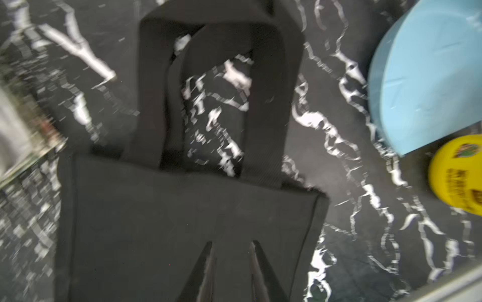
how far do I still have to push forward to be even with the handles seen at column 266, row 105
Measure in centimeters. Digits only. 11.5
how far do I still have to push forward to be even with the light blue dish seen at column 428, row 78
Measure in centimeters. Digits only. 12.7
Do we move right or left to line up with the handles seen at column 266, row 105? right
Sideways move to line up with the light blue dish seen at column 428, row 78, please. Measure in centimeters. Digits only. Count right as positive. 20.0
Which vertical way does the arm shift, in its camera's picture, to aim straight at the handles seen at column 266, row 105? up
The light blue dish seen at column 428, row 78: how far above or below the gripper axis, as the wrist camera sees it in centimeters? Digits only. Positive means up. 7.4
